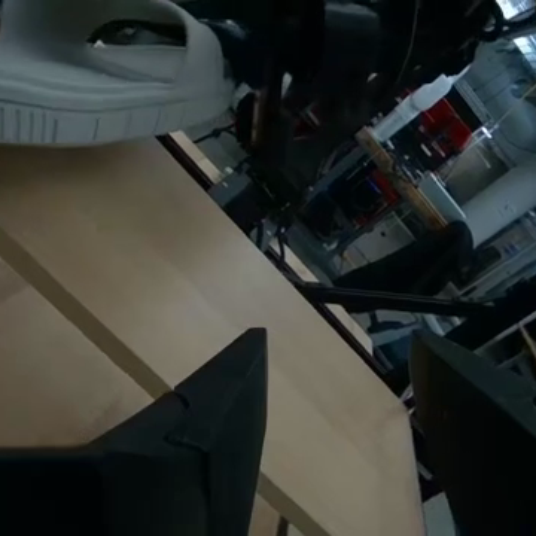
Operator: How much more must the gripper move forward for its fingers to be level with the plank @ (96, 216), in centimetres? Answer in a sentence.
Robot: The fingertips would draw even with the plank @ (96, 216) after a forward move of 15.0 centimetres.
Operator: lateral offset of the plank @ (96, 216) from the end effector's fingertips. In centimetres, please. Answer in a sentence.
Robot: Taken left-right from the claw, the plank @ (96, 216) is located 11.6 centimetres left.
